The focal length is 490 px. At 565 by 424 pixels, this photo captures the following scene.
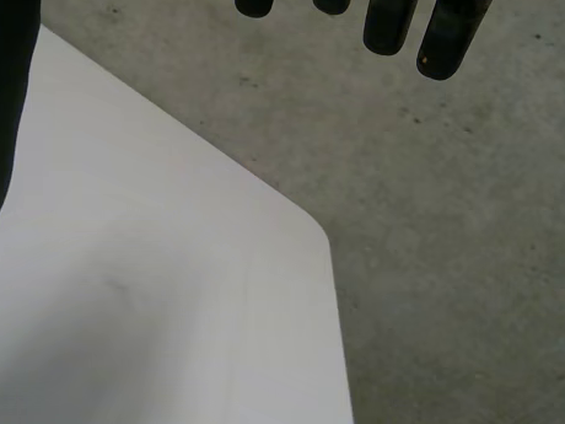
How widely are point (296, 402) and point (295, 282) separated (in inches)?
6.79

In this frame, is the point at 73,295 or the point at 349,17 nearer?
the point at 73,295

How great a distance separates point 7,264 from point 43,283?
0.03 m

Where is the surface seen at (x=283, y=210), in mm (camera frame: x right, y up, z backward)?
(0, 2, -706)

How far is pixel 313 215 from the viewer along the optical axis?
0.77m

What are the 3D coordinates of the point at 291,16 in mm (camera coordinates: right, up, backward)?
(12, 261, -638)

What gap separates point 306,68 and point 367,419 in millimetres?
688

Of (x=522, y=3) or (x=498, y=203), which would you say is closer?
(x=522, y=3)

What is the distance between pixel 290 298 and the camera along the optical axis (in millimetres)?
526

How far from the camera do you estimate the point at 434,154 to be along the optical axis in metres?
0.72

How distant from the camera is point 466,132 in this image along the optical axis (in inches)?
27.81

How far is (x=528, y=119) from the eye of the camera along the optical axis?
0.70 metres

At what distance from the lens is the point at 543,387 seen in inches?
36.22

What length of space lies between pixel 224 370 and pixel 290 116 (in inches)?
16.51

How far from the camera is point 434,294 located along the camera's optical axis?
2.737 feet

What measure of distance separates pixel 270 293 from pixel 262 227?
0.12 m

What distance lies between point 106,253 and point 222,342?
0.391 ft

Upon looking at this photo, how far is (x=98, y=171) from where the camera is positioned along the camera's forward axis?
45.9 centimetres

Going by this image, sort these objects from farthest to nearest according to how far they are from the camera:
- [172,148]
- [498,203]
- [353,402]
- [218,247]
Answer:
1. [353,402]
2. [498,203]
3. [172,148]
4. [218,247]

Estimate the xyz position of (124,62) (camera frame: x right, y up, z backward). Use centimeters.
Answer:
(-22.6, 21.5, -66.7)

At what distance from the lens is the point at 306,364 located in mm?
453

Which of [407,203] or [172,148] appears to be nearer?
[172,148]

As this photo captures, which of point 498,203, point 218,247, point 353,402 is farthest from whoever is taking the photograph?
point 353,402
